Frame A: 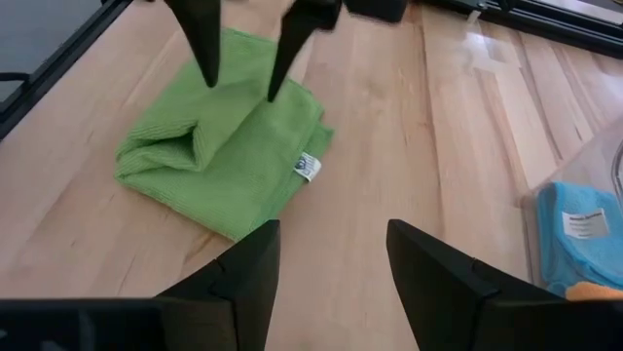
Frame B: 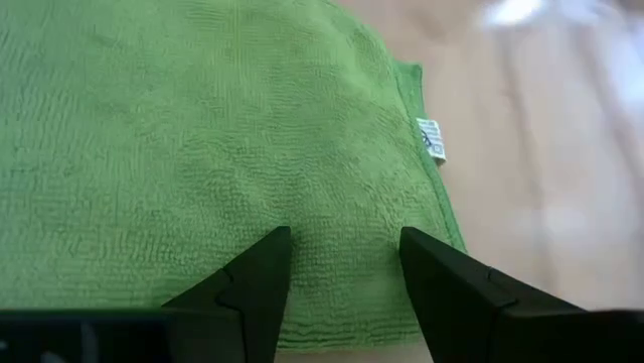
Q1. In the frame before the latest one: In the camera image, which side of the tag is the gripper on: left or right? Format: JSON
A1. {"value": "left"}

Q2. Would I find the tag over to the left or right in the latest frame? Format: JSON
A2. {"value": "right"}

